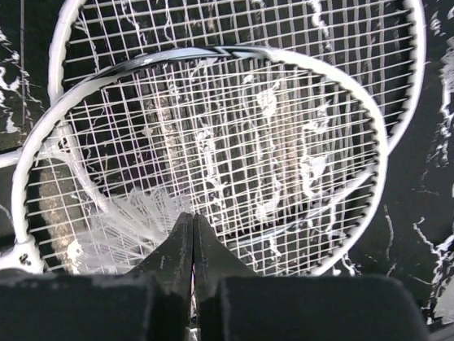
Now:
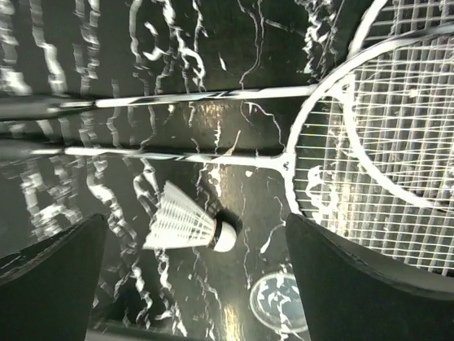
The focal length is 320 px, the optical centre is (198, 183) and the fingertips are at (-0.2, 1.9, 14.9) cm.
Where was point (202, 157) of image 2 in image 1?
out of view
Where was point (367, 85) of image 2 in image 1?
[85, 136]
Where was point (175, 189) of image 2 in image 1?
out of view
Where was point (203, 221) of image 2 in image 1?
out of view
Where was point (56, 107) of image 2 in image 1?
out of view
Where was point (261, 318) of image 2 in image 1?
out of view
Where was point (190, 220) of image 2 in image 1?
out of view
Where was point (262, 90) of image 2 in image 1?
out of view
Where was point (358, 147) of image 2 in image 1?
[109, 209]
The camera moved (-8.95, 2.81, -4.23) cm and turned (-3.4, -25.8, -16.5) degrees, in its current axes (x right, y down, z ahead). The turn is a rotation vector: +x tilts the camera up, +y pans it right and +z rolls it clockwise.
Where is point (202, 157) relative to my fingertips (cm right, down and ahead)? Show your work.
Match in image 1: out of view, so can't triangulate
Estimated depth ≈ 27.8 cm
Right of the camera = (x - centre x) · depth / focal length = (202 - 198) · 27.8 / 320 = 0.3 cm
Down from the camera = (y - centre y) · depth / focal length = (157 - 183) · 27.8 / 320 = -2.3 cm
From the fingertips = (right, down, depth) - fingertips = (0.3, -2.3, 27.8) - (-0.2, 1.9, 14.9) = (0.5, -4.2, 12.9) cm
Would the fingertips close on that exact spot? no
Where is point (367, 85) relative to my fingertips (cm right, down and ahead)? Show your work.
Match in image 1: (85, 136)
Lens distortion: small
With the camera's turn undone = (85, 136) rotated by (3.4, 25.8, 16.5) degrees = (251, 110)
Parallax in x = 251 - 367 = -116 px
Pixels from centre = 251 - 198 = 53 px
Depth = (focal length · move right - pixels from centre · move ahead) / parallax = (320 · (-8.95) - 53 · (-4.23)) / (-116) = (-2864 - (-224.19)) / (-116) = -2639.81 / (-116) = 22.8 cm
Right of the camera ≈ 12.2 cm
Down from the camera ≈ -7.1 cm
From the fingertips = (right, down, depth) - fingertips = (12.2, -7.1, 22.8) - (-0.2, 1.9, 14.9) = (12.4, -9.0, 7.9) cm
Would the fingertips close on that exact spot? no
